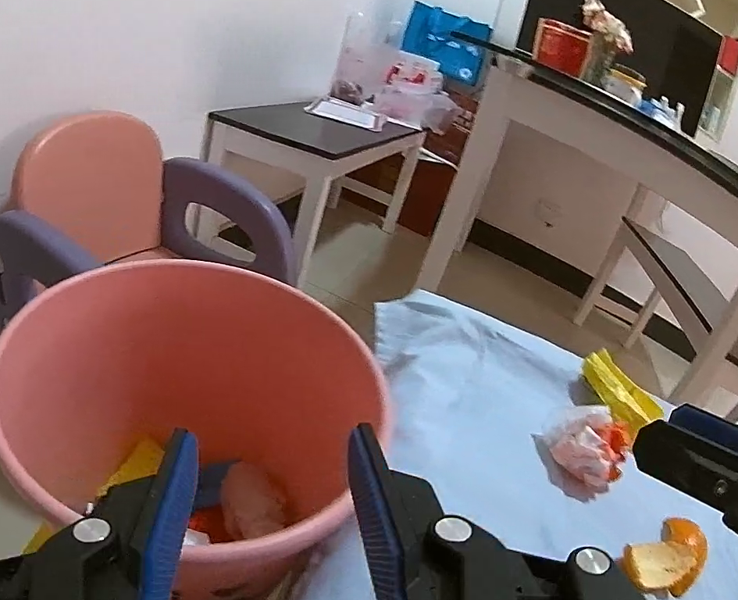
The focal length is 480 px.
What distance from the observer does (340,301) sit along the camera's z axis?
136.6cm

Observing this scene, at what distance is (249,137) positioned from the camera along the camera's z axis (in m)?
0.974

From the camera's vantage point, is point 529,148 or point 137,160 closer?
point 137,160

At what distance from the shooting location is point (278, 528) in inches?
12.80

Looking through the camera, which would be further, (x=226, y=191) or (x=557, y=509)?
(x=226, y=191)

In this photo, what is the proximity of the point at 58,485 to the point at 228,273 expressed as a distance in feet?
0.635

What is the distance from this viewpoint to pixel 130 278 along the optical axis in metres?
0.299

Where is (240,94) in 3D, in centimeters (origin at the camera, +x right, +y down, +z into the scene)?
(-29.2, -50.0, 105.5)

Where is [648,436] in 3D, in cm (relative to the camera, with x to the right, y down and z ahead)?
(10.1, 4.5, 14.4)

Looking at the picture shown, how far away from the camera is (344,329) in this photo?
311 mm

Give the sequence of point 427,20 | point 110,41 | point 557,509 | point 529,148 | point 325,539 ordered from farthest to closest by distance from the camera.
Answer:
point 529,148, point 427,20, point 110,41, point 557,509, point 325,539

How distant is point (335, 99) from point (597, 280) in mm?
1154

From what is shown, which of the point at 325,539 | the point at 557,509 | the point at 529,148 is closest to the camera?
the point at 325,539

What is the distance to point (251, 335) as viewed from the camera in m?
0.339

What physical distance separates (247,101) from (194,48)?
0.282 m

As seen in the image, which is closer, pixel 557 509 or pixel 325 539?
pixel 325 539

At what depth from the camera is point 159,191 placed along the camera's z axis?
0.759 meters

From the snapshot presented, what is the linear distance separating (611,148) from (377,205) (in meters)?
1.318

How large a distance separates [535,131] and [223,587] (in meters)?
1.960

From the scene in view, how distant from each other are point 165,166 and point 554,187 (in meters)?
1.614

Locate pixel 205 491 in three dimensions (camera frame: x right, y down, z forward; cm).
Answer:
(-13.4, 16.3, 36.7)

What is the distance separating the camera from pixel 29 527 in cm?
53.4

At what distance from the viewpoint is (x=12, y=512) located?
1.760ft
